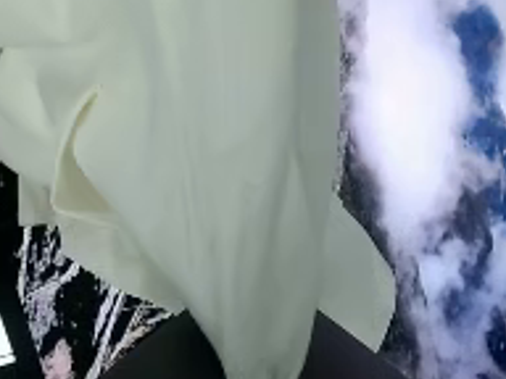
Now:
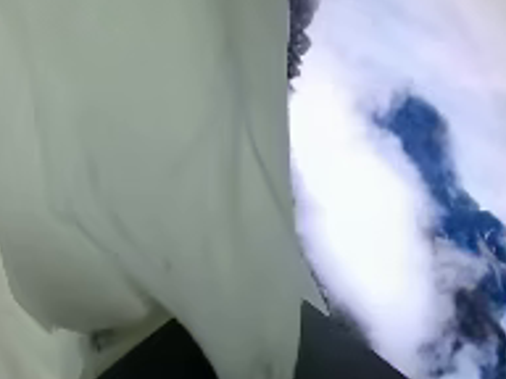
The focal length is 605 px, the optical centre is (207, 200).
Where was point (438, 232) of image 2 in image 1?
[464, 135]
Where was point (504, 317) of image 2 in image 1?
[496, 225]
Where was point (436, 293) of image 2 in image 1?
[445, 186]
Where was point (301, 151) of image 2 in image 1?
[365, 24]
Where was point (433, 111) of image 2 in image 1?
[496, 23]
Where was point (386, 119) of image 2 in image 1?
[453, 19]
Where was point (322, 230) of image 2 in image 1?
[361, 101]
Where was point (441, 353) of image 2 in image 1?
[432, 236]
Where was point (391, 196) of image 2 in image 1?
[433, 90]
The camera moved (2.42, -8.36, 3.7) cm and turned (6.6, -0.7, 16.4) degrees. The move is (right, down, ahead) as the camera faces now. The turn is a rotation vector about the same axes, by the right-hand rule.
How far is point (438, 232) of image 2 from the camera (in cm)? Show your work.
In image 1: (464, 135)
Lens distortion: small
Without the rotation = (464, 135) rotated by (-6.6, 0.7, -16.4) degrees = (451, 134)
Shift in y = 134 - 232 = -98 px
Pixels from centre = 134 - 200 = -66 px
Depth = (focal length × move down - pixels from centre × move ahead) / shift = (605 × (-8.36) - (-66) × 3.7) / (-98) = (-5057.8 - (-244.2)) / (-98) = -4813.6 / (-98) = 49.1 cm
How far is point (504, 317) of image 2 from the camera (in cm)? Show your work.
In image 1: (496, 225)
Lens distortion: small
Without the rotation = (496, 225) rotated by (-6.6, 0.7, -16.4) degrees = (511, 210)
Shift in y = 210 - 317 = -107 px
Pixels from centre = 210 - 200 = 10 px
Depth = (focal length × move down - pixels from centre × move ahead) / shift = (605 × (-8.36) - 10 × 3.7) / (-107) = (-5057.8 - 37) / (-107) = -5094.8 / (-107) = 47.6 cm
